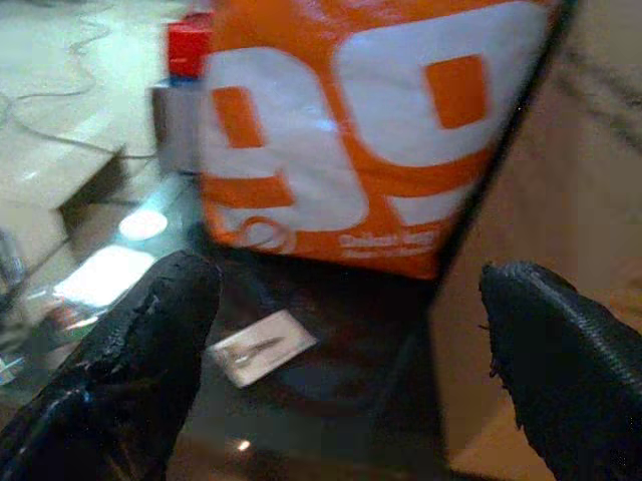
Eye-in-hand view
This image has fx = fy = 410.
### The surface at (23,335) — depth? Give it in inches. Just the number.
14.9

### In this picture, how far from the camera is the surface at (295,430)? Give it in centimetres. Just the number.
35.7

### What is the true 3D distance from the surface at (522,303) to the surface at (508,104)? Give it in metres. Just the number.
0.354

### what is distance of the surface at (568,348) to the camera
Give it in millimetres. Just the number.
71

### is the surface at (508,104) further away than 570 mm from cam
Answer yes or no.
No.

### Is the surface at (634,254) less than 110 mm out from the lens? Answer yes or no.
No.

